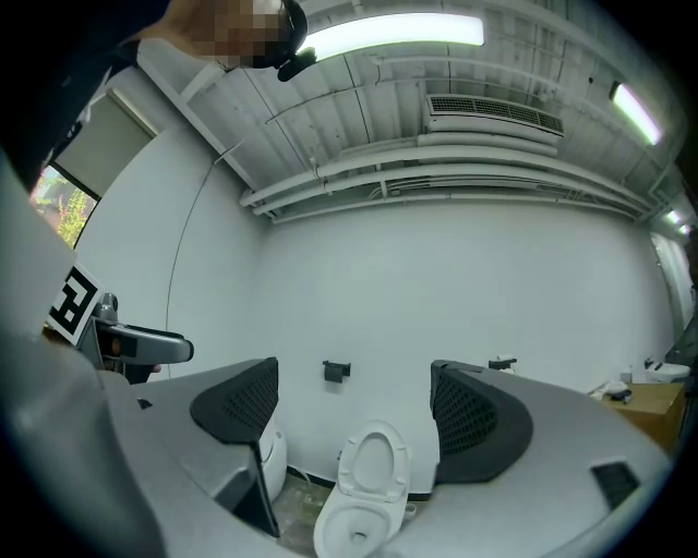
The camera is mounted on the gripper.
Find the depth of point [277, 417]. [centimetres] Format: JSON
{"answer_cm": 105.9}
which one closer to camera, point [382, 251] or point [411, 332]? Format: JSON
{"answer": "point [411, 332]"}
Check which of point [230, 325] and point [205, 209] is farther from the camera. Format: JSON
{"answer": "point [230, 325]"}
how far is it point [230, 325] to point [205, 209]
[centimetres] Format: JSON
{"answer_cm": 109.5}
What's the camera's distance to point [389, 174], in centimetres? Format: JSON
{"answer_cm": 117.5}
